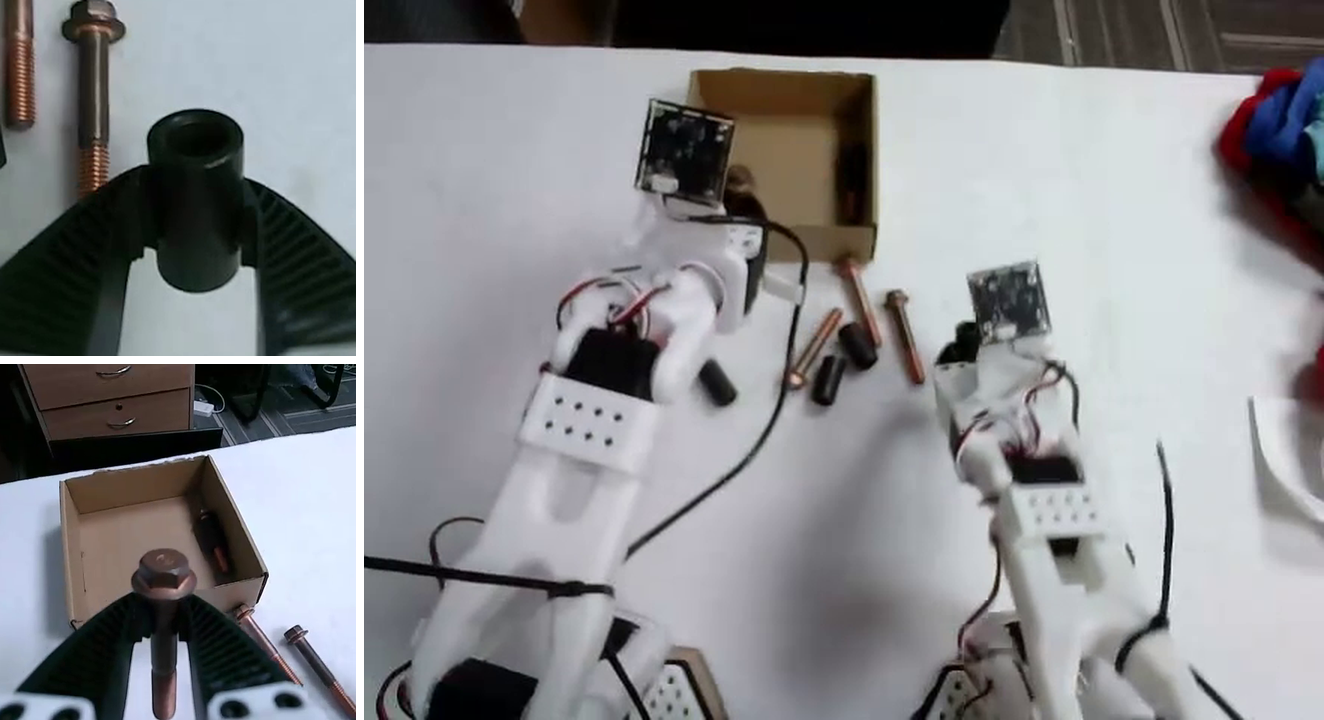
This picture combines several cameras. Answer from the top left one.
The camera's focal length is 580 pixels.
Need to know how long the sleeve at 200,208 is before moving on. Give it in inches. Tell me briefly.
I'd guess 1.7 inches.

Teleop here, how wide is the sleeve at 200,208 so I can set the jaws? Give it in inches. Tell me briefly.
I'd say 0.9 inches.

Can you estimate how far the sleeve at 200,208 is from the loose bolts at 94,87? Give it in inches. Tell me briefly.
I get 3.1 inches.

